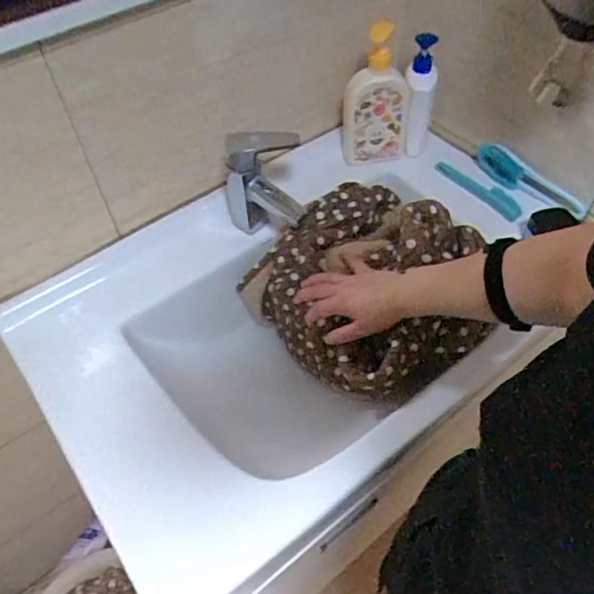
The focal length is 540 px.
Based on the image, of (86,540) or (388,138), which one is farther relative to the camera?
(86,540)

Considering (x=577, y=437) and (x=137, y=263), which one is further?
(x=137, y=263)

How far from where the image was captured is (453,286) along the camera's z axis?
1.981 ft

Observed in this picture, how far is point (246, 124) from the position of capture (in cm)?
91.0

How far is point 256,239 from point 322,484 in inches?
15.75

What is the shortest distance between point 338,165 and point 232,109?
0.795ft

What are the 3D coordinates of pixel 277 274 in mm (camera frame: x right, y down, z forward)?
(-29, -35, 811)

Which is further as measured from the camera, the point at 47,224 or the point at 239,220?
the point at 239,220

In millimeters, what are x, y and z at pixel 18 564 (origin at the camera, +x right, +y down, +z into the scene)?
(-636, 611, 1223)

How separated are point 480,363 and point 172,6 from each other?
23.85 inches

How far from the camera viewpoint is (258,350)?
96.8 centimetres

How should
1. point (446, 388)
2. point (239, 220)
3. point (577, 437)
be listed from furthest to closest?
1. point (239, 220)
2. point (446, 388)
3. point (577, 437)

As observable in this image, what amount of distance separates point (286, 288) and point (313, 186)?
300 millimetres

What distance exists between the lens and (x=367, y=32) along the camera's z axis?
0.933 m

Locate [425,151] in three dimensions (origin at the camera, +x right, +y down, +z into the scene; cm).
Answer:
(22.8, -25.9, 95.2)

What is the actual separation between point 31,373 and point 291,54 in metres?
0.629

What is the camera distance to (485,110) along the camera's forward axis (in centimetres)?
94.5

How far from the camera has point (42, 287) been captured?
0.795 metres

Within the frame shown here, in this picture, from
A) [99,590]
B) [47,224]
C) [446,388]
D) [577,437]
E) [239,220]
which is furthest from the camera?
[99,590]

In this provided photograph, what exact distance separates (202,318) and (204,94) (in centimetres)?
34.7

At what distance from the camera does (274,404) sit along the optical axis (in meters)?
1.015

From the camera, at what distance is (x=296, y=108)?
3.157 ft

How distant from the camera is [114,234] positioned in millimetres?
836
